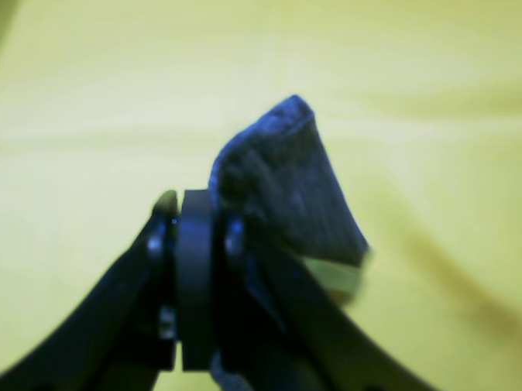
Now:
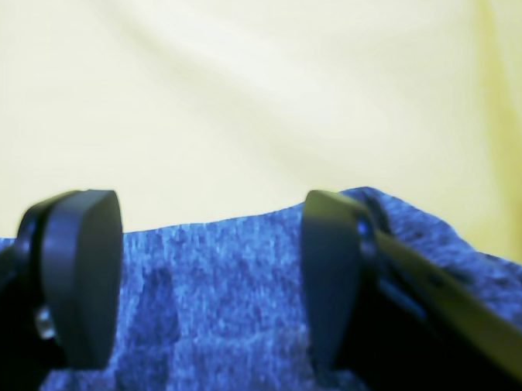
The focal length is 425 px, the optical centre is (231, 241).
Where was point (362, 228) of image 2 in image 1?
moved
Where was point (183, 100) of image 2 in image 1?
[491, 364]
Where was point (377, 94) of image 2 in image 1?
out of view
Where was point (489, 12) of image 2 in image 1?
out of view
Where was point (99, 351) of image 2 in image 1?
on the gripper
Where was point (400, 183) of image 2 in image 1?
out of view
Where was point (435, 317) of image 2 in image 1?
on the gripper
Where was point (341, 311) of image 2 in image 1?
on the gripper
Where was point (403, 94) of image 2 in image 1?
out of view
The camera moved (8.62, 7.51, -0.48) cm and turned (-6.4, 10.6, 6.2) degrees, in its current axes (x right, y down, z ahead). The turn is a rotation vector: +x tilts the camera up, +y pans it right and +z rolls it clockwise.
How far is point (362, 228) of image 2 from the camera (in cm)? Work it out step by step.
Match in image 1: it moved, so can't triangulate
Depth ≈ 8.2 cm
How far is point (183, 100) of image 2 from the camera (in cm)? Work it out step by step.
Match in image 1: (491, 364)
Lens distortion: small
Corrected for the turn = (491, 364) rotated by (6.4, -10.6, -6.2) degrees = (397, 284)
Disparity in x = 397 - 183 = 214 px
Pixels from centre = 397 - 231 = 166 px
Depth = (focal length * move right - pixels from centre * move ahead) / disparity = (425 * 8.62 - 166 * (-0.48)) / 214 = (3663.5 - (-79.68)) / 214 = 3743.18 / 214 = 17.5 cm
